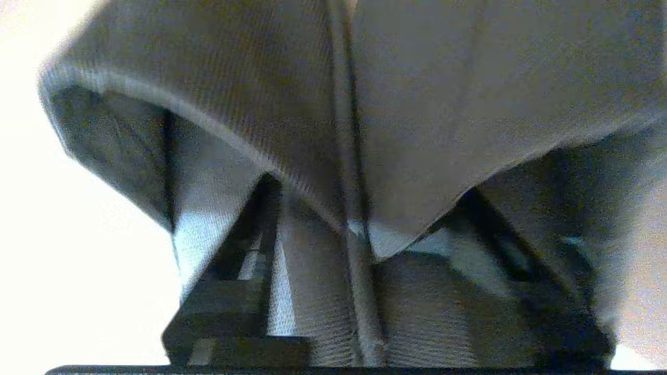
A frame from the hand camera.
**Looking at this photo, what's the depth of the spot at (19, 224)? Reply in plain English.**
Maybe 7.2 in.

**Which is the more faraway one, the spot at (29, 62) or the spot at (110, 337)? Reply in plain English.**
The spot at (110, 337), by depth.

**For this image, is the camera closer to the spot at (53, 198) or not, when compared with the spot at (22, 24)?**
Yes.

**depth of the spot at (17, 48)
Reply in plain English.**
Roughly 8.0 in from the viewpoint.

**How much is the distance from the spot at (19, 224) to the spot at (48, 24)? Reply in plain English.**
I'd say 4.7 in.

